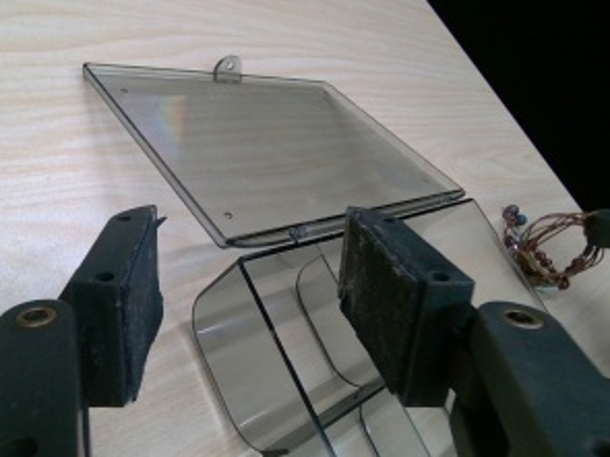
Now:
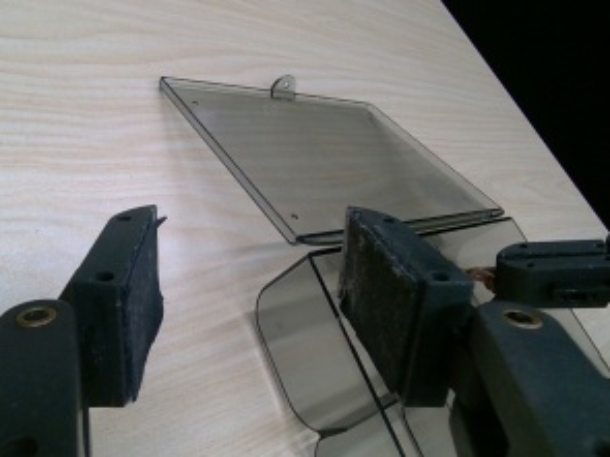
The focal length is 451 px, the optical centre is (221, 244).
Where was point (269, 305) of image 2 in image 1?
[205, 313]
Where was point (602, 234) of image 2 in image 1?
[570, 208]
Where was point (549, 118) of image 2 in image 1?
[514, 89]
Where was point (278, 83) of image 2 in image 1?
[221, 65]
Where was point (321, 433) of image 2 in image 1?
[264, 453]
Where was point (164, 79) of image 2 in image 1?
[87, 66]
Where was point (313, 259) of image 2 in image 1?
[244, 264]
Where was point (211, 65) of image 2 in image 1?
[145, 47]
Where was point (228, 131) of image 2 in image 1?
[164, 120]
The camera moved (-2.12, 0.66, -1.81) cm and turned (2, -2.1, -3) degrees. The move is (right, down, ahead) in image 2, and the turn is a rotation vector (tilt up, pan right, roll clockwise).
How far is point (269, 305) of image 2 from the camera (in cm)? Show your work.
Match in image 1: (205, 313)
Lens distortion: small
Without the rotation = (205, 313) rotated by (-2, 2.1, 3) degrees = (217, 329)
Disparity in x = 217 - 269 = -52 px
Pixels from centre = 217 - 221 = -4 px
Depth = (focal length * move right - pixels from centre * move ahead) / disparity = (451 * (-2.12) - (-4) * (-1.81)) / (-52) = (-956.12 - 7.24) / (-52) = -963.36 / (-52) = 18.5 cm
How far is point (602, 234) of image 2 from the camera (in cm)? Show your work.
Match in image 1: (570, 208)
Lens distortion: small
Without the rotation = (570, 208) rotated by (-2, 2.1, 3) degrees = (598, 242)
Disparity in y = 242 - 234 = 8 px, too small to triangulate
Depth by eye ~ 48.9 cm
